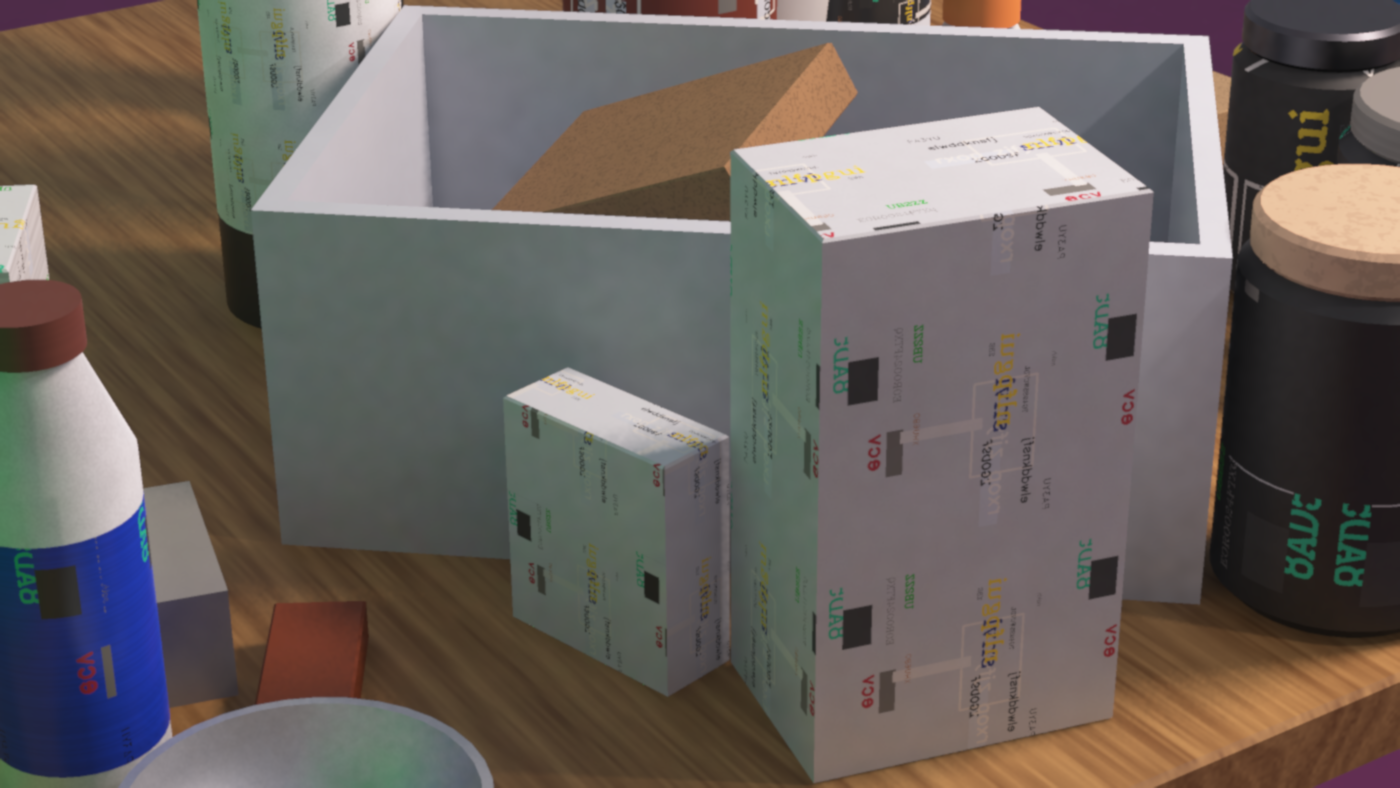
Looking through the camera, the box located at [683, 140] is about 0.87 m away.
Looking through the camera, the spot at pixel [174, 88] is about 1.25 m away.
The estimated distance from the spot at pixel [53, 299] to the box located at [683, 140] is 0.25 m.
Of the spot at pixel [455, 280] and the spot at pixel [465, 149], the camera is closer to the spot at pixel [455, 280].
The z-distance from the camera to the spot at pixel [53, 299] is 0.68 m.
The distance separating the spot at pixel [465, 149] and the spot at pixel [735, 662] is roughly 0.29 m.
